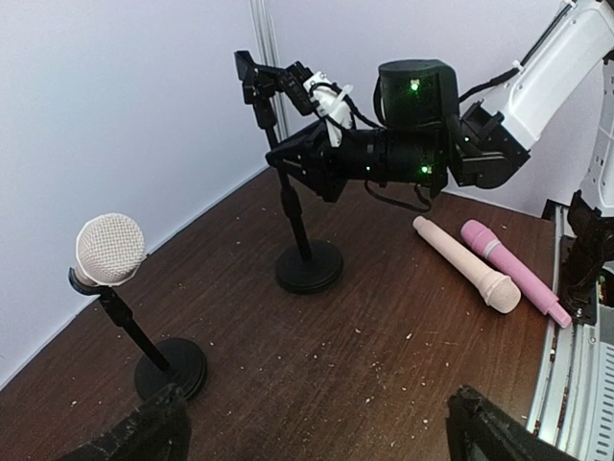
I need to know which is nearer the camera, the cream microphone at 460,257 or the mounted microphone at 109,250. mounted microphone
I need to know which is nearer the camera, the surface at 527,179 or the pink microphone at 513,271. pink microphone at 513,271
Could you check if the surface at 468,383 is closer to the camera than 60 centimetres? yes
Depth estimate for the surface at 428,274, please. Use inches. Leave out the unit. 18.9
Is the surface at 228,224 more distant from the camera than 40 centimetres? yes
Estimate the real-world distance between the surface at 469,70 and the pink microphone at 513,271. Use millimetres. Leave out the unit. 391
